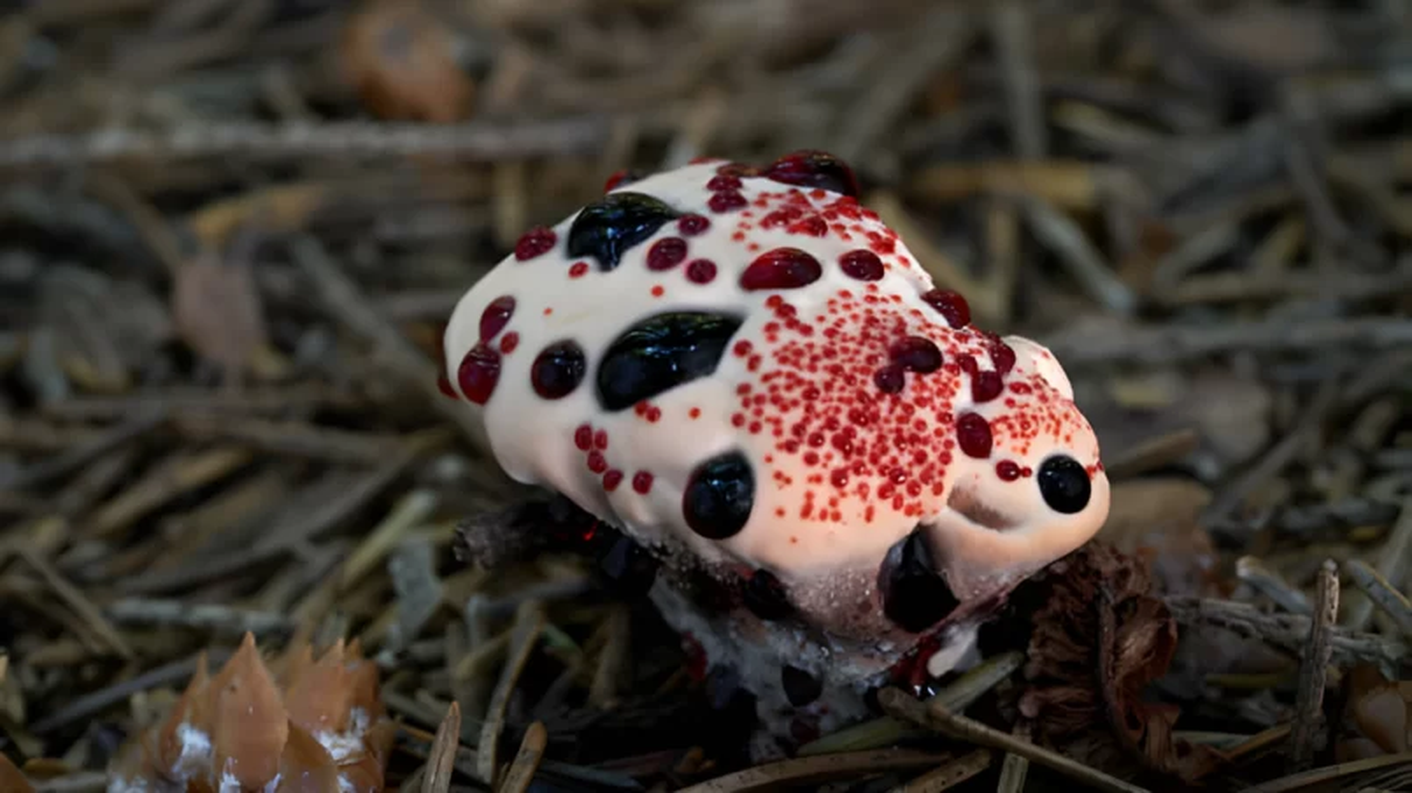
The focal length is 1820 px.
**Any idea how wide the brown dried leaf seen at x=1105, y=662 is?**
0.4 inches

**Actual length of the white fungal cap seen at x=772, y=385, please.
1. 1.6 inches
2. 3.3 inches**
1. 1.6 inches

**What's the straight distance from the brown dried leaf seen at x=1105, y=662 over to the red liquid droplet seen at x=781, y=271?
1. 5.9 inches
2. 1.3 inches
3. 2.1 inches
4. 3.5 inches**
2. 1.3 inches

